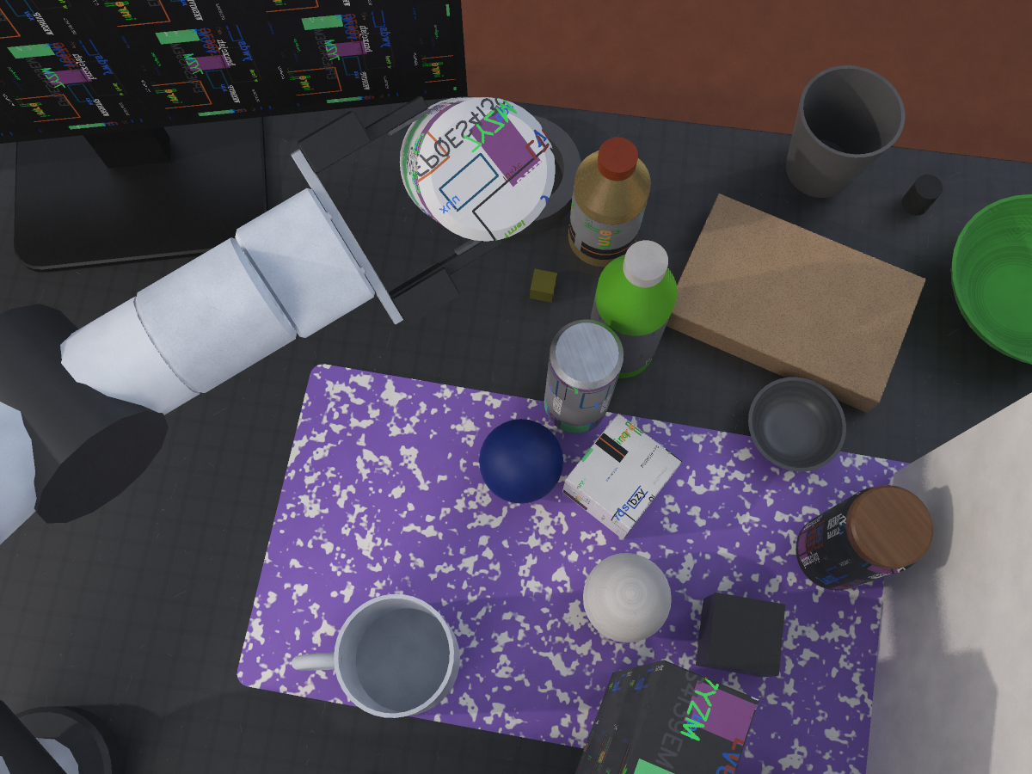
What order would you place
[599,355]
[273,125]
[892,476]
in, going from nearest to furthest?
1. [599,355]
2. [892,476]
3. [273,125]

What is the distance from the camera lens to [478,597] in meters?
0.81

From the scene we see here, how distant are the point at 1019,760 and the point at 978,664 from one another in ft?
0.26

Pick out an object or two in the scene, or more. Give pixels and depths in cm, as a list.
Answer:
- cup [844, 125]: 90.2 cm
- bowl [797, 424]: 84.6 cm

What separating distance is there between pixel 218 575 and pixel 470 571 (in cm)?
20.1

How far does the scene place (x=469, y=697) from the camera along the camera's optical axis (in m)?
0.79

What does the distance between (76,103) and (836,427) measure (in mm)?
656

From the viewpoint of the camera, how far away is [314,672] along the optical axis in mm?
790

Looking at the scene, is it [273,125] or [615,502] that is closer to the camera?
[615,502]

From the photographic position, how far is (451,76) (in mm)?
820

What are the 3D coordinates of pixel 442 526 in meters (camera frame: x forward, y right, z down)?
(0.824, -0.059, 0.113)

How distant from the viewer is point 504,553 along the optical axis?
0.82 m

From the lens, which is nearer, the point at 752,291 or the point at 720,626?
the point at 720,626

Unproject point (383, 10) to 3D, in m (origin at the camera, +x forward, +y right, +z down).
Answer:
(0.733, -0.096, -0.271)

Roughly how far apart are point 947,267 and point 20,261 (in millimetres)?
807

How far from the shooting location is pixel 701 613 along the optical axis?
2.641 feet

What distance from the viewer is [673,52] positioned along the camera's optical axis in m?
2.01

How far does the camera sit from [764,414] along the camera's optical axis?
2.778ft
